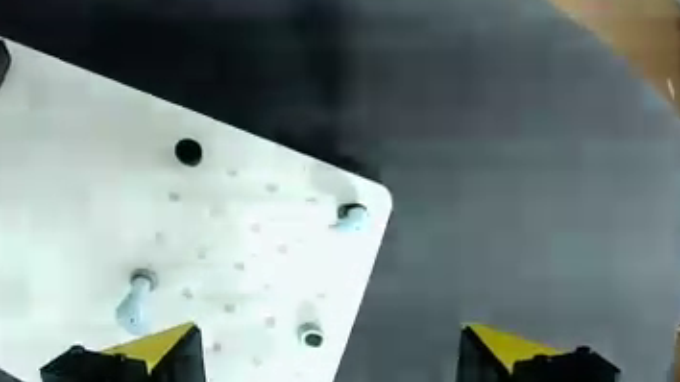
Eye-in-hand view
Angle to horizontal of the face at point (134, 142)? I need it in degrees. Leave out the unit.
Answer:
0
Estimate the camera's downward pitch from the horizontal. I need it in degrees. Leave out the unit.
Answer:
72
